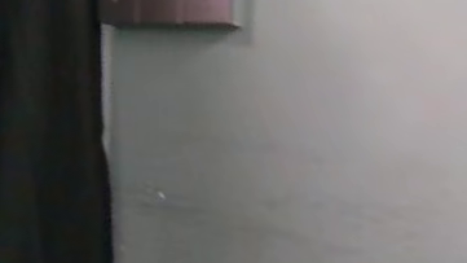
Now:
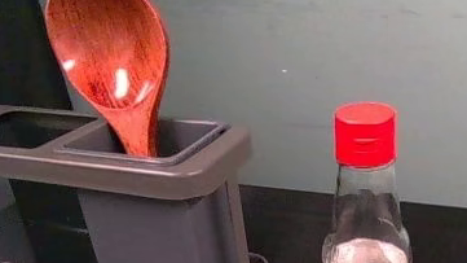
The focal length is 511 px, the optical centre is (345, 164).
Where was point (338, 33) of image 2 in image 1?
out of view
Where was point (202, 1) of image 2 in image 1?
[256, 229]
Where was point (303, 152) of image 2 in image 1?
out of view
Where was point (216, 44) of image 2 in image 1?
out of view
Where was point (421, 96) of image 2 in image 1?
out of view
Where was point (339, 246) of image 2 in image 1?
out of view
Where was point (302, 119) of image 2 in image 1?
out of view
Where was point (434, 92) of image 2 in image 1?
out of view
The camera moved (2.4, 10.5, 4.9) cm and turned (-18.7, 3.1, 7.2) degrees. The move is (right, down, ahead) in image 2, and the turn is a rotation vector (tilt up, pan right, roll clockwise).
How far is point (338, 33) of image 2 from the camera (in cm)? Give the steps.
Match in image 1: out of view, so can't triangulate
Depth by eye ≈ 75.9 cm
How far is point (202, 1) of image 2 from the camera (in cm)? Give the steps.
Match in image 1: (256, 229)
Lens distortion: small
With the camera's turn undone = (256, 229) rotated by (18.7, -3.1, -7.2) degrees = (225, 73)
Disparity in y = 73 - 1 = 72 px
Pixels from centre = 73 - 164 = -91 px
Depth = (focal length × move down - pixels from centre × move ahead) / disparity = (511 × 10.5 - (-91) × 4.9) / 72 = (5365.5 - (-445.9)) / 72 = 5811.4 / 72 = 80.7 cm
